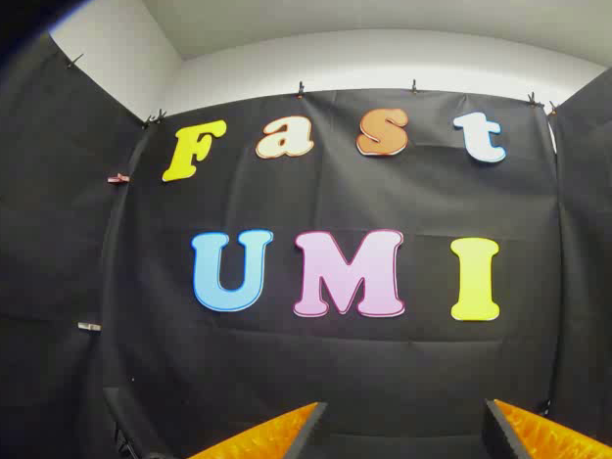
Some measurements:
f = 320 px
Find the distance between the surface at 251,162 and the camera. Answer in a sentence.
The distance from the camera to the surface at 251,162 is 125.3 centimeters.
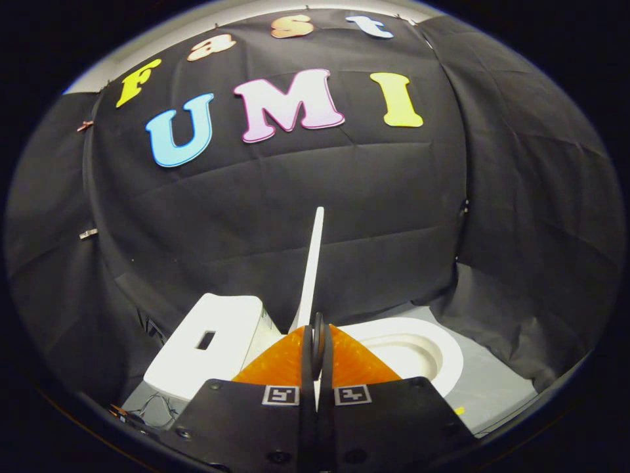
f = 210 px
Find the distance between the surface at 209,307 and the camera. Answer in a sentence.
The distance from the camera to the surface at 209,307 is 43.3 centimeters.
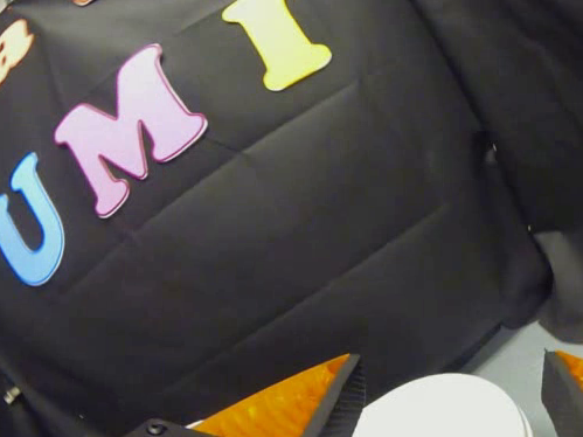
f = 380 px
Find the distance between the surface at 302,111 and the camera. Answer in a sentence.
The distance from the camera to the surface at 302,111 is 79.7 centimeters.
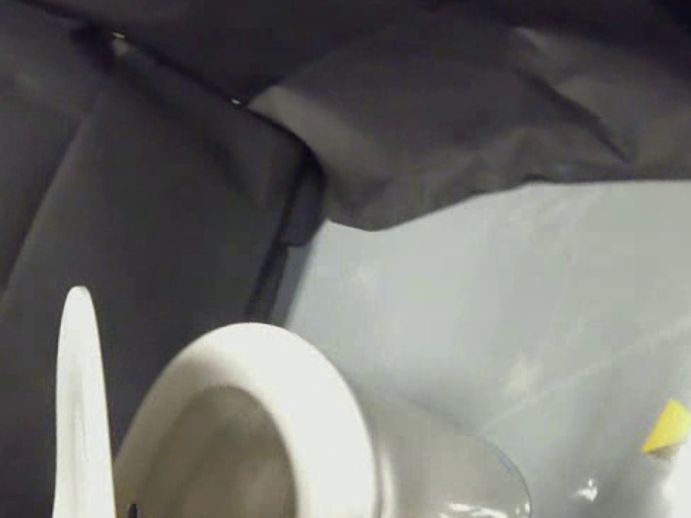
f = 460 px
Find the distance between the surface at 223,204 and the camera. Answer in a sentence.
The distance from the camera to the surface at 223,204 is 74.4 centimeters.
